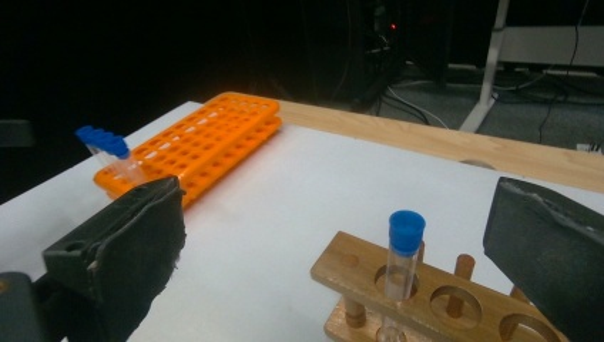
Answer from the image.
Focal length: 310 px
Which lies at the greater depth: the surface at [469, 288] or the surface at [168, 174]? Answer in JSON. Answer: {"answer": "surface at [168, 174]"}
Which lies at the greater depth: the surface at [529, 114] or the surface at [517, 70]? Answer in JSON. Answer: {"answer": "surface at [517, 70]"}
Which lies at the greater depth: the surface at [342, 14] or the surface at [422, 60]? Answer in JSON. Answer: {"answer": "surface at [422, 60]"}
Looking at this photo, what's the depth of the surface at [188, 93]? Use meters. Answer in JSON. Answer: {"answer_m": 1.38}
